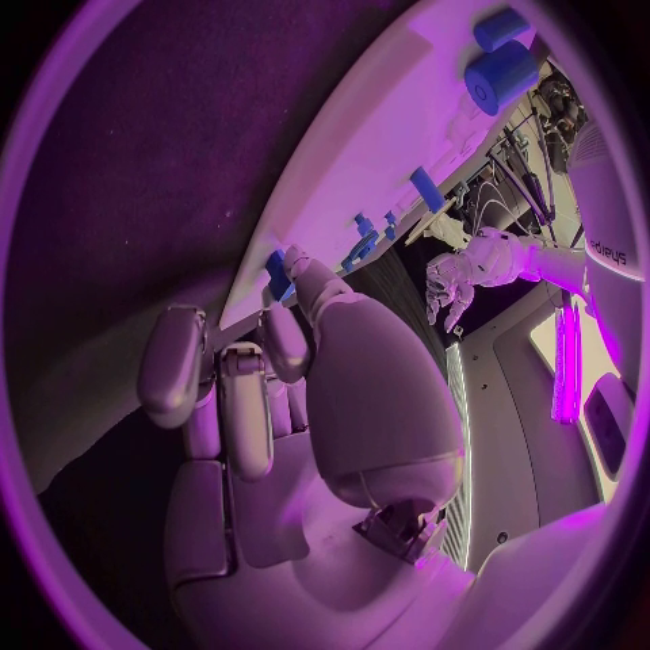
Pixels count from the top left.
<question>I'm checking: the spot at pixel (179, 232) further than 10cm from the camera?</question>
<answer>No</answer>
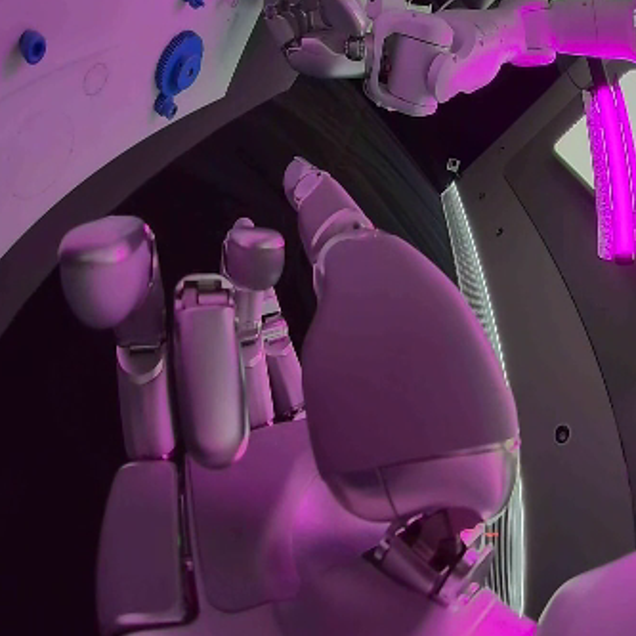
<question>I'm checking: the spot at pixel (512, 331) further than 110cm from the camera?</question>
<answer>Yes</answer>
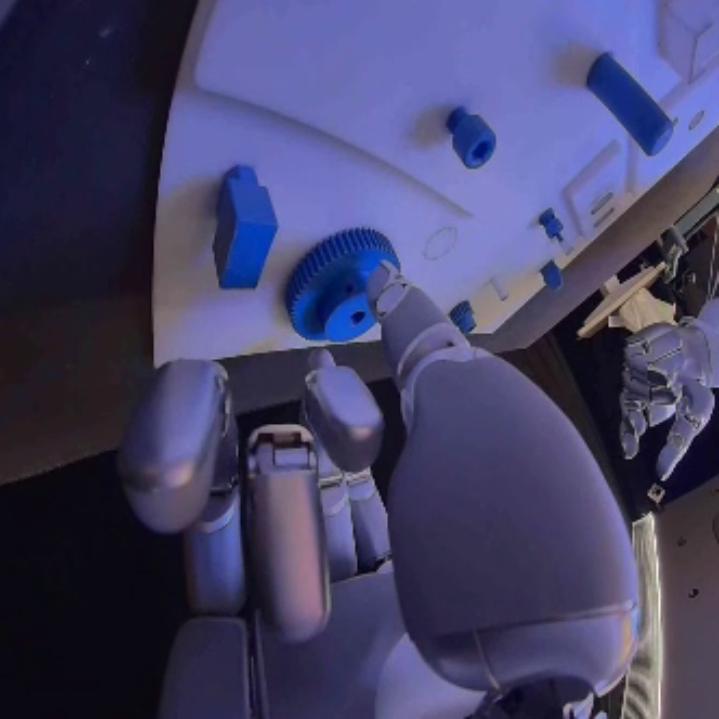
<question>I'm checking: the spot at pixel (295, 217) further than 20cm from the camera?</question>
<answer>No</answer>
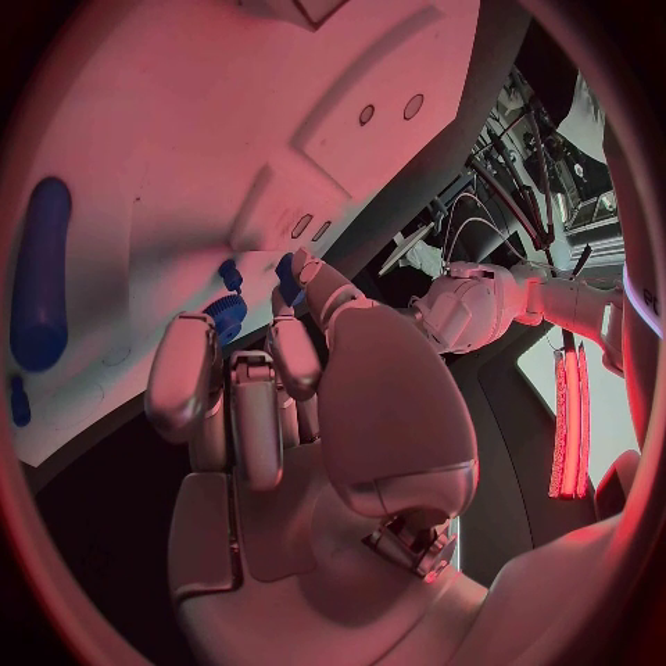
<question>I'm checking: the spot at pixel (397, 254) further than 100cm from the camera?</question>
<answer>Yes</answer>
